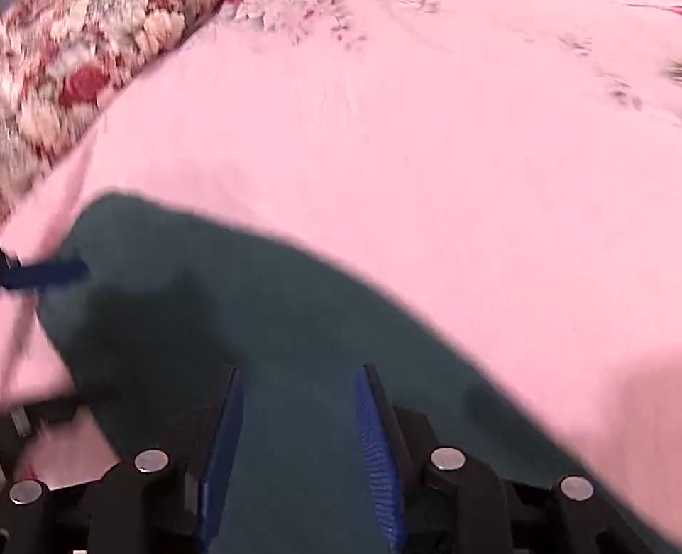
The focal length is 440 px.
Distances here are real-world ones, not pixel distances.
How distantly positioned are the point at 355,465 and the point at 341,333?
0.070 metres

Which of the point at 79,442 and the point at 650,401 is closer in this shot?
the point at 650,401

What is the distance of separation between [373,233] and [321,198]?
0.051 metres

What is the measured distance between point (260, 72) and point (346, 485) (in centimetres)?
39.5

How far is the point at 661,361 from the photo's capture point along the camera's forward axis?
6.90 inches

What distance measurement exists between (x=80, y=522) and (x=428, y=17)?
0.468 metres

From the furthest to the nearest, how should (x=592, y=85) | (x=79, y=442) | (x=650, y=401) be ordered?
(x=592, y=85) → (x=79, y=442) → (x=650, y=401)

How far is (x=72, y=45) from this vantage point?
17.35 inches

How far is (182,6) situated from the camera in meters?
0.514

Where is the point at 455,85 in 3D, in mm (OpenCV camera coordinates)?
(95, -153, 321)

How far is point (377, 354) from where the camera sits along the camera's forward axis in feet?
0.712

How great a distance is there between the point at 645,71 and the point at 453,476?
0.373 metres

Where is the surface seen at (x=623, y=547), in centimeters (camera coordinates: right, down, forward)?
(4.9, 4.5, 5.1)

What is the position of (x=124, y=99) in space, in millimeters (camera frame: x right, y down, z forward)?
(-281, -234, 490)

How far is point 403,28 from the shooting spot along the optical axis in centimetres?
38.5

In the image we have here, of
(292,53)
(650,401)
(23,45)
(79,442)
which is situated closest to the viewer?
(650,401)

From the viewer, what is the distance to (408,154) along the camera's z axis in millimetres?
295

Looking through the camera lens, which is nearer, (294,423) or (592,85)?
(294,423)

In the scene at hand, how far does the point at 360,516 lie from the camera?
0.571ft

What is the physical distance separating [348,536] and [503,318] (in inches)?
5.13

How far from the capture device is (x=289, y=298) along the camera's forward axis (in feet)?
0.813

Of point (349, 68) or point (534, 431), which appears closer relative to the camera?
point (534, 431)

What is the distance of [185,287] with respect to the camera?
27.5 cm
